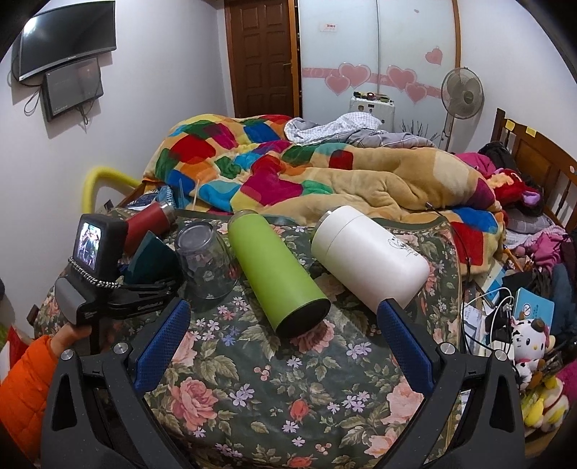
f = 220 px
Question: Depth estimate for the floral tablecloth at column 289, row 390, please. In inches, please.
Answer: 7.5 inches

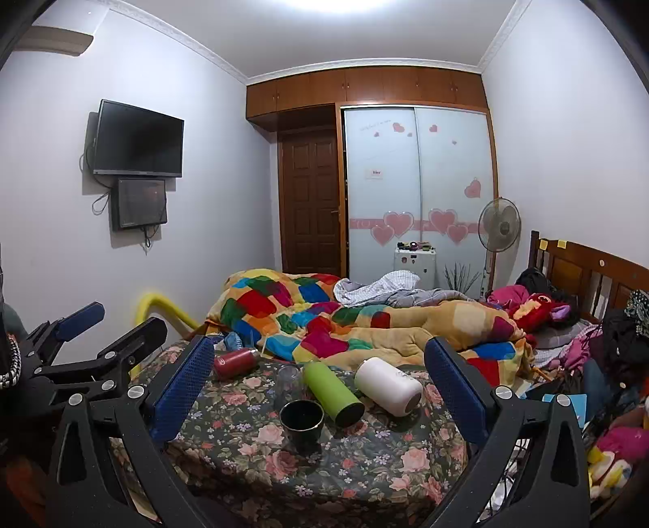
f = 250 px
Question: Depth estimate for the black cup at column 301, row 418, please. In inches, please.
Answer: 15.1 inches

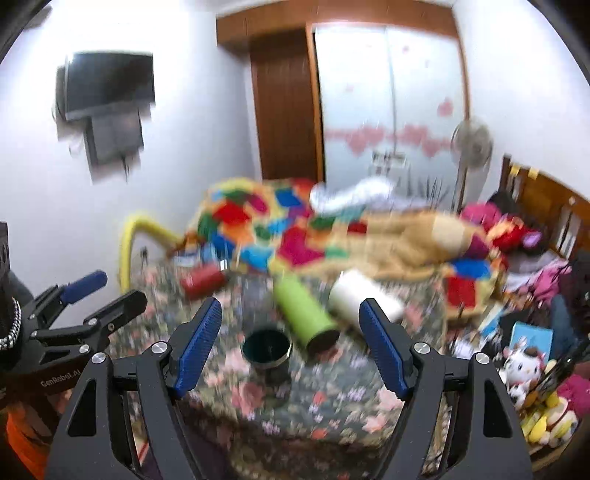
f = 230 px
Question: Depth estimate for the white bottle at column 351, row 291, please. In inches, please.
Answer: 15.2 inches

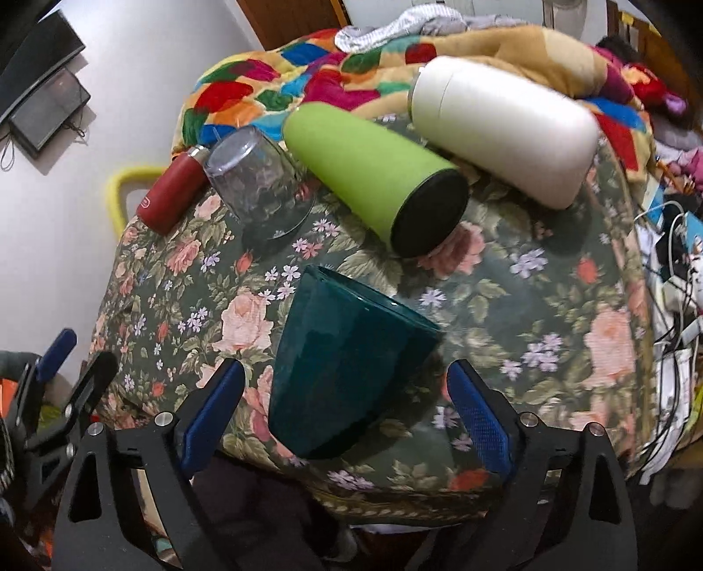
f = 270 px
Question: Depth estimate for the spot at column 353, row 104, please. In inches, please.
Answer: 17.0 inches

